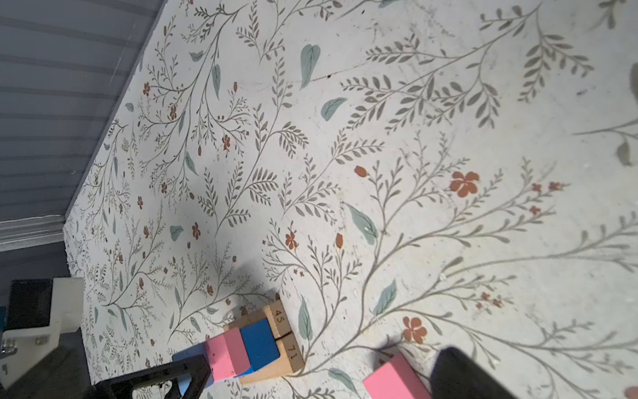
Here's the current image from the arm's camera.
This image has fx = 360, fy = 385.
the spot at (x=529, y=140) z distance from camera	19.4 centimeters
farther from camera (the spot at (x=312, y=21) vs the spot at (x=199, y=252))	The spot at (x=199, y=252)
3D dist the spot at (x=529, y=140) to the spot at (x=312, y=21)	16.0 centimeters
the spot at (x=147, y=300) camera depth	48.3 centimeters
